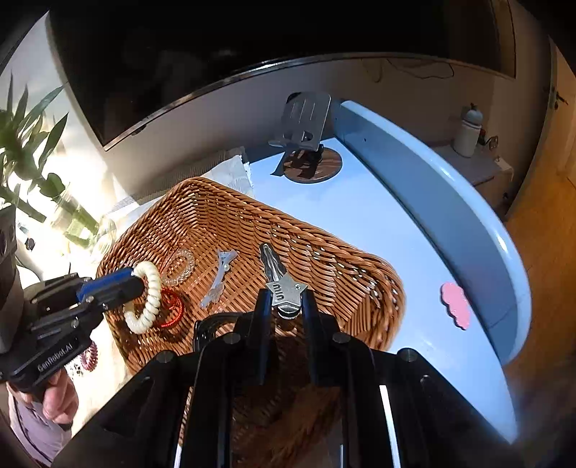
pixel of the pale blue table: (x=378, y=223)
